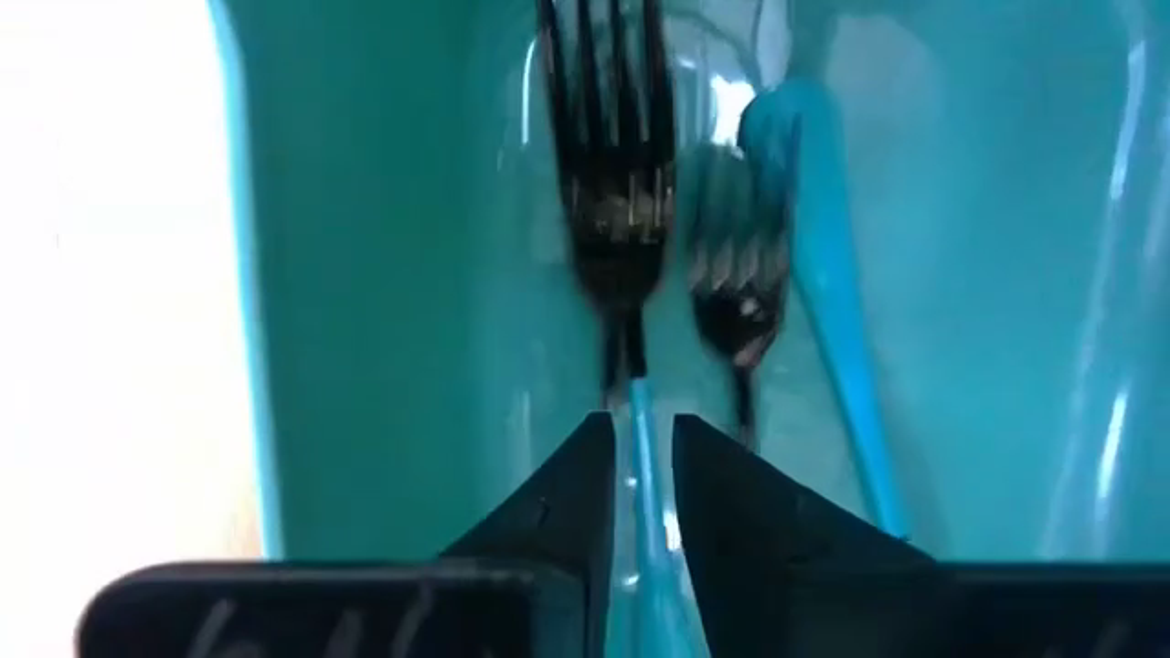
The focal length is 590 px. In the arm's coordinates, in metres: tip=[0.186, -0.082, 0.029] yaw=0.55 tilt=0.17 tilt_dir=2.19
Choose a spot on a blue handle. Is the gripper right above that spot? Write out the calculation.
Blue handle: at (638, 419)
Going straight down, the gripper lands at: (634, 388)
Offset right in the image ~ 0.001 m
Offset up in the image ~ -0.006 m
Image right, in the arm's axes = (cos(yaw), sin(yaw)) = (cos(0.55), sin(0.55)) = (0.853, 0.523)
Image up, in the arm's axes = (-sin(yaw), cos(yaw)) = (-0.523, 0.853)
Move = offset right * image right + offset up * image up = 0.001 * (0.853, 0.523) + (-0.006) * (-0.523, 0.853) = (0.004, -0.005) m
New position = tip + move = (0.186, -0.082) + (0.004, -0.005) = (0.190, -0.087) m
Length of the move = sqrt(0.004**2 + (-0.005)**2) = 0.006 m
Lined up (within 0.02 m)? 0.006 < 0.02, so yes
